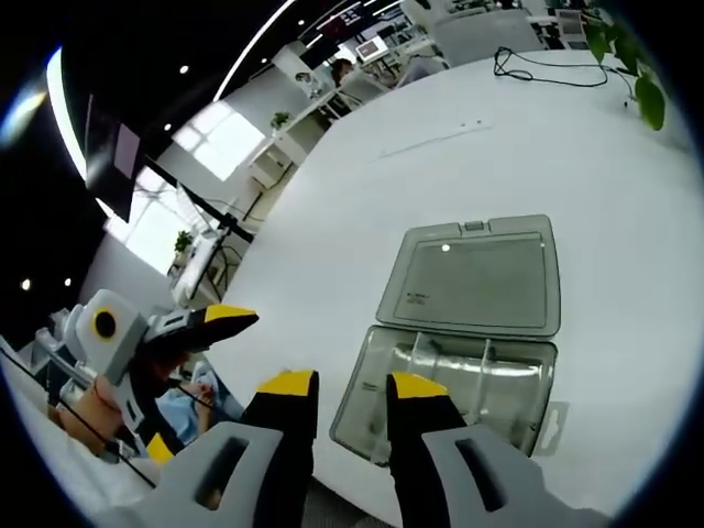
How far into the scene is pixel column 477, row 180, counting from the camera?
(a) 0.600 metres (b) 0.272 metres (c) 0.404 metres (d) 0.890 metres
b
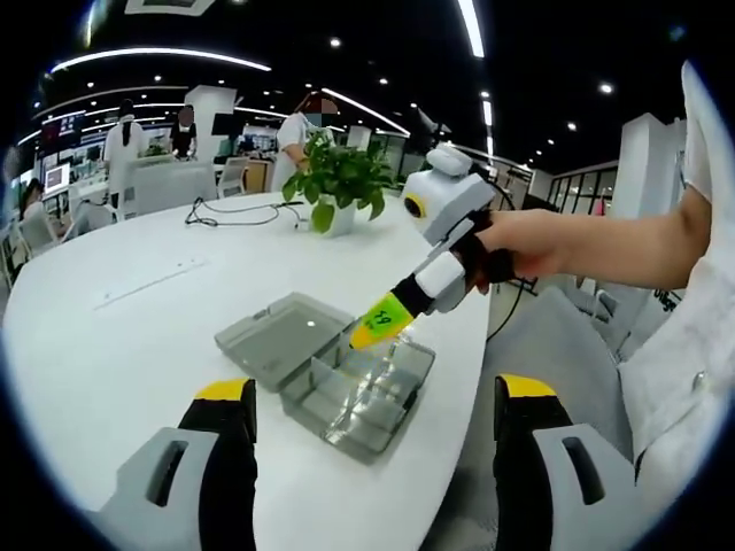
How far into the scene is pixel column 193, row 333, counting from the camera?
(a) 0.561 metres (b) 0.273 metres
b
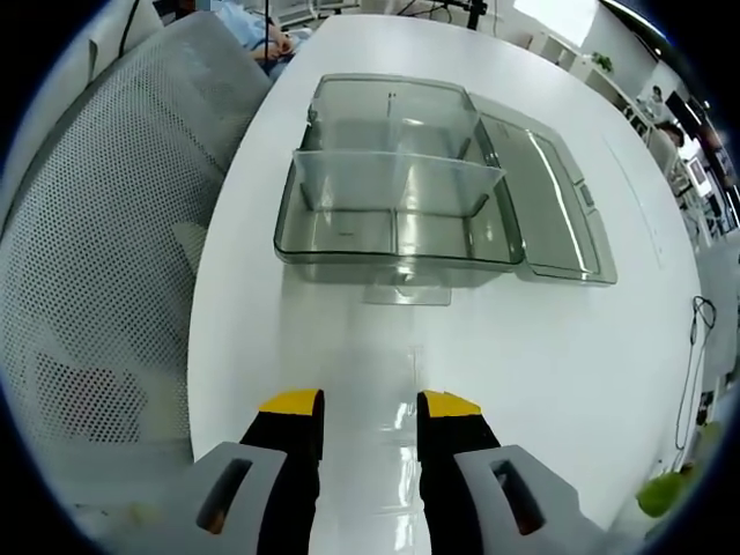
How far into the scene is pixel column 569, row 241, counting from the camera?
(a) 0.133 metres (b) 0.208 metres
a
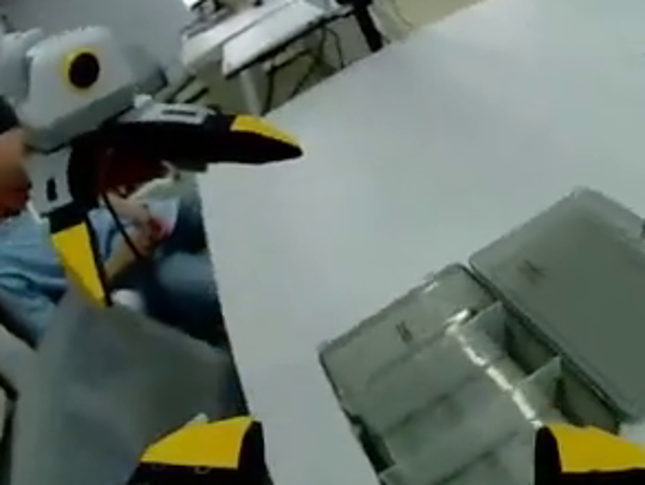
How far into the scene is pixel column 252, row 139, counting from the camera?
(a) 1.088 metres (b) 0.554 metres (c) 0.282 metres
c
